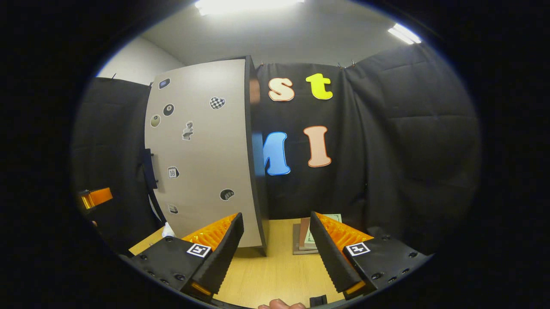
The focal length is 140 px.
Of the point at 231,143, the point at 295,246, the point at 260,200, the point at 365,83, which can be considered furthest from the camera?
the point at 365,83

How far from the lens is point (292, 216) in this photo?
919 mm

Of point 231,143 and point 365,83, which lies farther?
point 365,83

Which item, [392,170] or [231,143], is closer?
[231,143]

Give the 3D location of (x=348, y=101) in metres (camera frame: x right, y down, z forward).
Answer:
(0.541, -0.479, 0.839)

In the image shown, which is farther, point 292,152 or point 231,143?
point 292,152

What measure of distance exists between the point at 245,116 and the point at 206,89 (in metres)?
0.178

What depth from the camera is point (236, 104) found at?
37.8 centimetres

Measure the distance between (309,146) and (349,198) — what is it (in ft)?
1.710

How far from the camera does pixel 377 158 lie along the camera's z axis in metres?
0.678

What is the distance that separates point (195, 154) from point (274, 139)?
0.561 meters

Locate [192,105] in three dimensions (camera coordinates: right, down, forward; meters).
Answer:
(-0.265, -0.190, 0.351)

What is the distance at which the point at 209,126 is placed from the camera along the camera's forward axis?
37.2cm

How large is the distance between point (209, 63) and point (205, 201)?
54.3 centimetres

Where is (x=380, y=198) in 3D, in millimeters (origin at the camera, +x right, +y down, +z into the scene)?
(651, 288, 638)

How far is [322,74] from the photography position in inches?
34.71

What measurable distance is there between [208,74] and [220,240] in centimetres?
50.2

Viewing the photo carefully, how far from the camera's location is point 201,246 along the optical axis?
66 millimetres

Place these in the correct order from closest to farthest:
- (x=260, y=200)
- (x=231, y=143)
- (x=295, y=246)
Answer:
(x=231, y=143)
(x=260, y=200)
(x=295, y=246)

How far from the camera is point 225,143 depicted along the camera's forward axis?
1.269 ft

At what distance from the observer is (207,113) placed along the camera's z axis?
36.6cm

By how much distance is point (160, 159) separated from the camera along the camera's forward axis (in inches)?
13.92

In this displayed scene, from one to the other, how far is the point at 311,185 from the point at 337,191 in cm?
21.1
